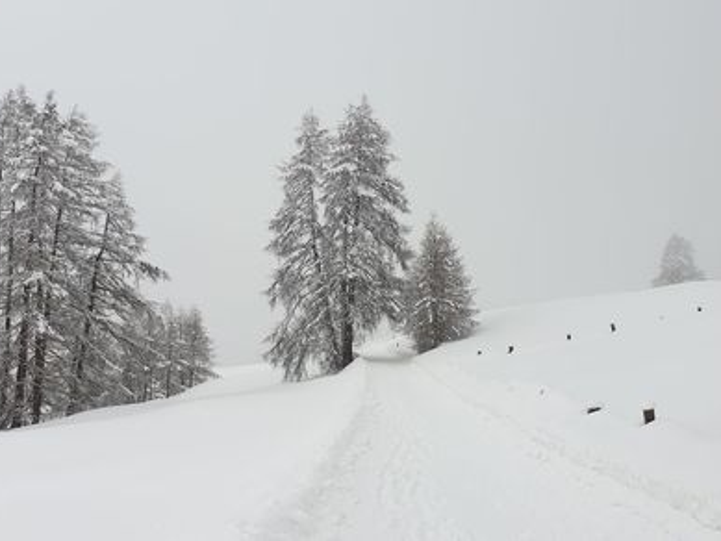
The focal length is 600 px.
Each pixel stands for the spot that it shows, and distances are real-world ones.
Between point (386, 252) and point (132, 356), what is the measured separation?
13.4 m

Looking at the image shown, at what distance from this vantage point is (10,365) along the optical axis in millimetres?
21981

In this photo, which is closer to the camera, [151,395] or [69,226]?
[69,226]

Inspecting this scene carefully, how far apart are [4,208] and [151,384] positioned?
1182 inches

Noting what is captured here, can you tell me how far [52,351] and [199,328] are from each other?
106 ft

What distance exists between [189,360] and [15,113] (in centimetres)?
3432

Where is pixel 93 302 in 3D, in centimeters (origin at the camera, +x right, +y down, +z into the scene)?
(-1174, 142, 2625)

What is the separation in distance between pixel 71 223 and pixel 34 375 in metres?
6.08

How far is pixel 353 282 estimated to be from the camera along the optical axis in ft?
97.8

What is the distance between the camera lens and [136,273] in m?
27.2

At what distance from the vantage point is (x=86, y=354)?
25518mm

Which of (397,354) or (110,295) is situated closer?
(110,295)

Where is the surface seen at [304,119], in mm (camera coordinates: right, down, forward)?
(-2954, -7979, 31750)

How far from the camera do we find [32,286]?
21.6 m

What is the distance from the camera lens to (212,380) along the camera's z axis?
169 ft

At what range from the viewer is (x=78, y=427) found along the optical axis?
1583cm

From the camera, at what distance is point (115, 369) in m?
26.5

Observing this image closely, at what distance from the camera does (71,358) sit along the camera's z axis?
24.7m

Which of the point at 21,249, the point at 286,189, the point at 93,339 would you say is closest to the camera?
the point at 21,249

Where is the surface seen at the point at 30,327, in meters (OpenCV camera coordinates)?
(-11.61, 1.99, 20.97)

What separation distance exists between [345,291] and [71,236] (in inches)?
491

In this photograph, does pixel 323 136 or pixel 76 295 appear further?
pixel 323 136

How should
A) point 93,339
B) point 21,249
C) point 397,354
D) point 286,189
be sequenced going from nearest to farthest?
point 21,249 < point 93,339 < point 286,189 < point 397,354
